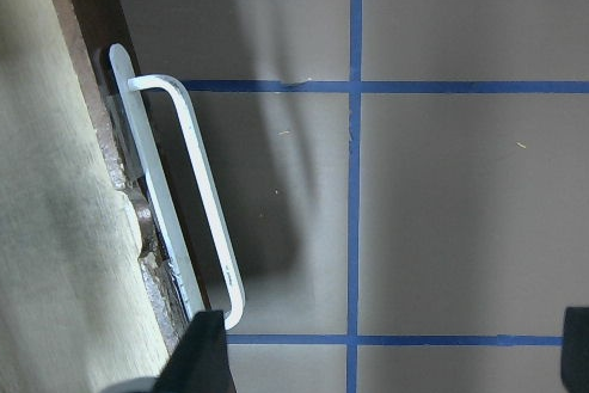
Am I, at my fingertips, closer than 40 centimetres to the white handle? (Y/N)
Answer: Y
